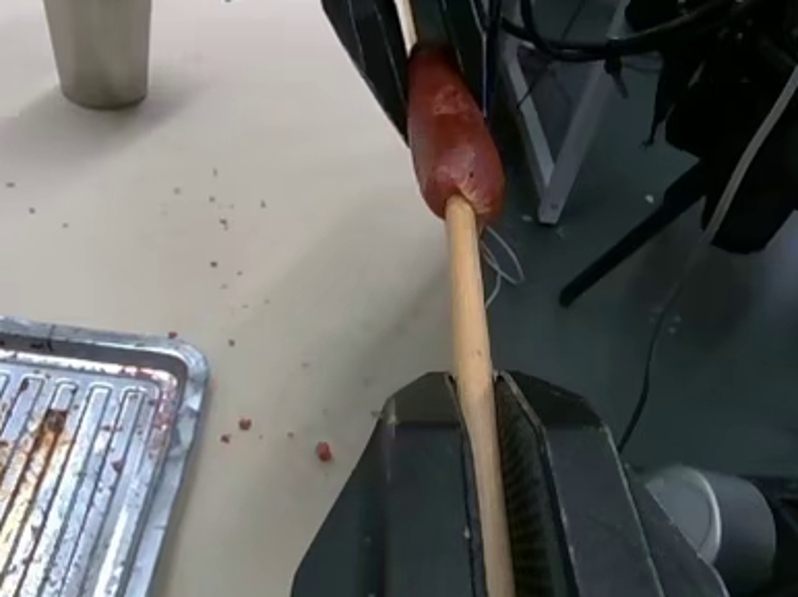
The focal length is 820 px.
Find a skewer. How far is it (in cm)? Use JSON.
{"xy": [468, 290], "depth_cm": 11.7}
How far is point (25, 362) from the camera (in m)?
0.301
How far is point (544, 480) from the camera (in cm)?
7.0
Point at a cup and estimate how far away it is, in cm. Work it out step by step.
Position in the image: (98, 1)
Edges: (44, 10), (149, 10)
Size in the image = 149 − 44 = 105 px
Physical size ≈ 5.2 cm
Depth = focal length × physical size / size in the image = 820 × 5.2 / 105 = 40.6 cm
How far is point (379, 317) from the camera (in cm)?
36.8
